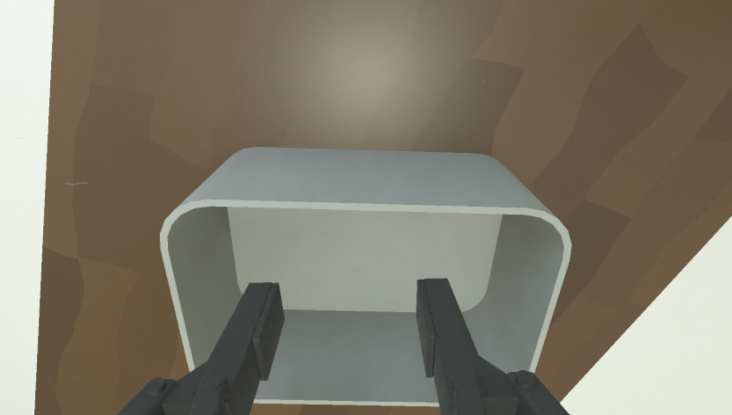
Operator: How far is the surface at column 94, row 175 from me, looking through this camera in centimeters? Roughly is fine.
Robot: 21 centimetres
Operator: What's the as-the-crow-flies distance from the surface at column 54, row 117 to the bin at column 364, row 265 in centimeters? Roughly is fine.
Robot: 19 centimetres
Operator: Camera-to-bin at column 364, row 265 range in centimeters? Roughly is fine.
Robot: 24 centimetres
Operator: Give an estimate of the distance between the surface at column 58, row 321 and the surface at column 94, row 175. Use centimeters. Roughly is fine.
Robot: 12 centimetres
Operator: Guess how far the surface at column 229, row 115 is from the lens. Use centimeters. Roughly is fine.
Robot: 20 centimetres
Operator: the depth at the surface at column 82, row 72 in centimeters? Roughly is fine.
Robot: 19 centimetres
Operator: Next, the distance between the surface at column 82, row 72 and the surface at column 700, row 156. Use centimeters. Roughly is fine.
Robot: 34 centimetres
